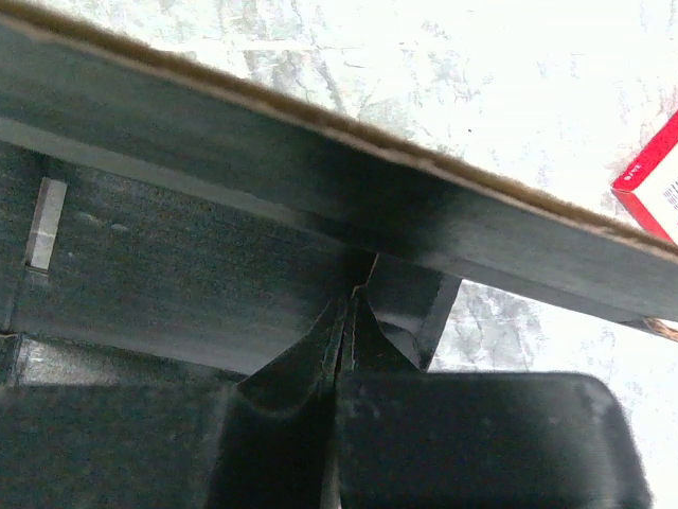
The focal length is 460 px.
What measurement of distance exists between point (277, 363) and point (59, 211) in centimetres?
10.0

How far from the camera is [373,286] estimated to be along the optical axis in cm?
16.9

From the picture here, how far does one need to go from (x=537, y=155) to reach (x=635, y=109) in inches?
1.76

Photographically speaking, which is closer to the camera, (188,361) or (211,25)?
(211,25)

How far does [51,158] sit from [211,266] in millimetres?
57

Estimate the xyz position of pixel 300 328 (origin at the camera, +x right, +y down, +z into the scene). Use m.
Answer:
(-0.014, 0.027, 0.171)

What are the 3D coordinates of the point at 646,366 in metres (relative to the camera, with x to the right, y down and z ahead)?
(0.146, 0.053, 0.208)

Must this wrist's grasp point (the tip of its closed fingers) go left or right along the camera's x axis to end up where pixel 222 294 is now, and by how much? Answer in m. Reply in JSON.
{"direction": "left", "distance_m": 0.044}

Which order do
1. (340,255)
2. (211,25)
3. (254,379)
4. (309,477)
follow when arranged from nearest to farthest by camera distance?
1. (309,477)
2. (254,379)
3. (211,25)
4. (340,255)

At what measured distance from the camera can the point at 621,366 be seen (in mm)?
206

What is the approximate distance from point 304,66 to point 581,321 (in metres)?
0.15

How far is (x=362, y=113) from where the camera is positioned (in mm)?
157

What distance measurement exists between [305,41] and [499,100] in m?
0.07

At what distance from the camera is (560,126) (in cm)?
16.9

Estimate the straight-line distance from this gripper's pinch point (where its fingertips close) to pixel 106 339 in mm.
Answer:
85

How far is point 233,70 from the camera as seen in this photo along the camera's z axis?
0.15 metres

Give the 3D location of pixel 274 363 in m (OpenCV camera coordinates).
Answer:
(-0.013, 0.022, 0.093)

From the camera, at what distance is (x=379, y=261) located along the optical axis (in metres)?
0.17

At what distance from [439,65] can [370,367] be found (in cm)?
11.5

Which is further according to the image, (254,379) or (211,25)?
(211,25)

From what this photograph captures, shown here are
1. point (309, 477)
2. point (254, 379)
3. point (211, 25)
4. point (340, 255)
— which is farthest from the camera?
point (340, 255)

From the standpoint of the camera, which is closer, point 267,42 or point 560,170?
point 267,42

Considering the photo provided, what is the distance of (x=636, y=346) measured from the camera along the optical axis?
20.4 centimetres

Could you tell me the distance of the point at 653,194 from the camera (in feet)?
0.55

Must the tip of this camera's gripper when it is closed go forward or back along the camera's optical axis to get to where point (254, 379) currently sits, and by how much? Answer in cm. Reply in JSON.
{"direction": "back", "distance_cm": 6.3}

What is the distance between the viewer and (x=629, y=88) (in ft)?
0.56

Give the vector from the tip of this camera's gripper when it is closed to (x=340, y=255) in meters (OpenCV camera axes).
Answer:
(-0.003, -0.018, 0.015)
